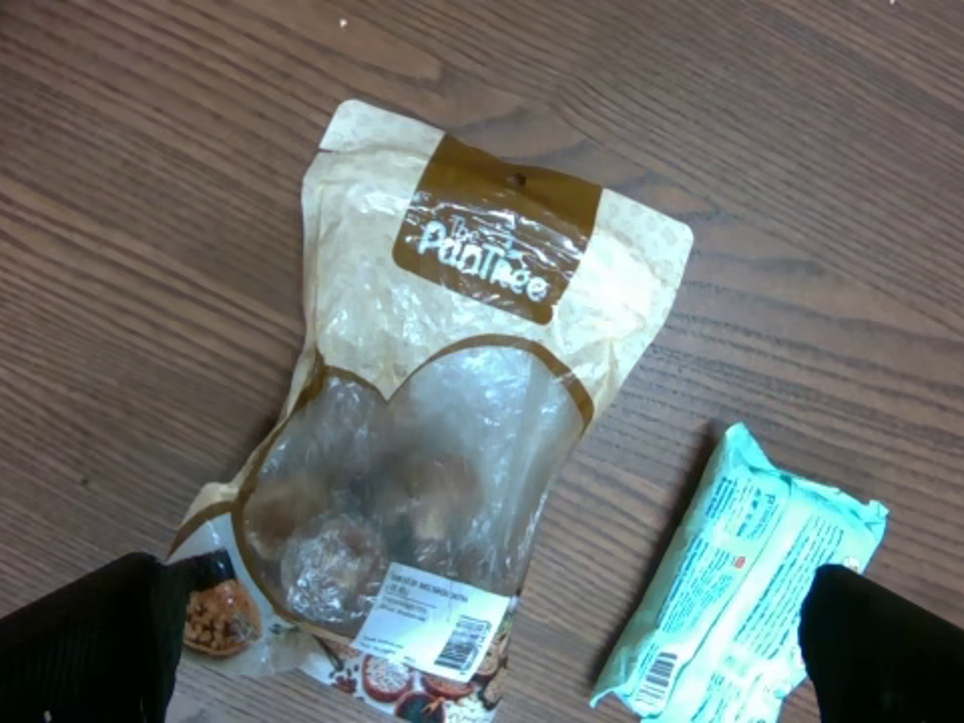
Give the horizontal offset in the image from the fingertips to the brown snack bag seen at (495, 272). 4 mm to the right
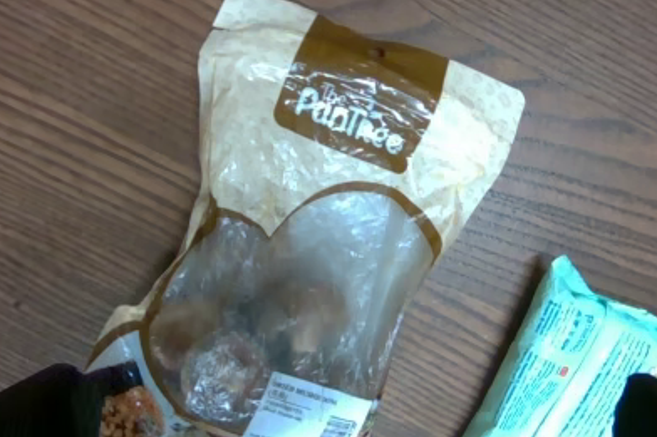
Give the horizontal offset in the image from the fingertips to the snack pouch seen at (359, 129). 4 mm to the right
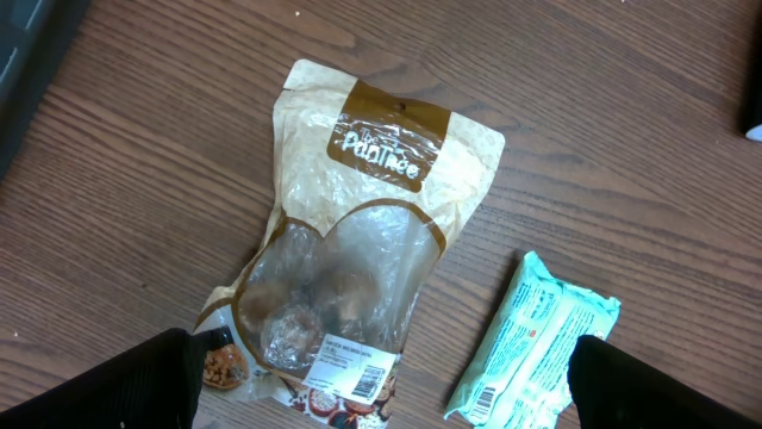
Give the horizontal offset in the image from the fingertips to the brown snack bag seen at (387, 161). 4 mm to the right
